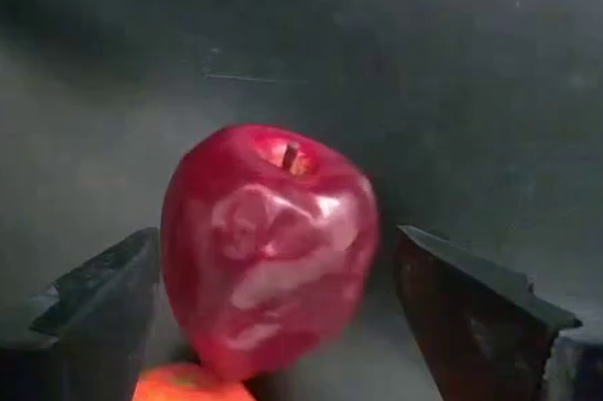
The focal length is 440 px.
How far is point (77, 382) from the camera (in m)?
0.063
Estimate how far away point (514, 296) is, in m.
0.070
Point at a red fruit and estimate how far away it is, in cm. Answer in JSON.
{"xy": [270, 216], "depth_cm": 12.9}
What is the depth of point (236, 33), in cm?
21.3
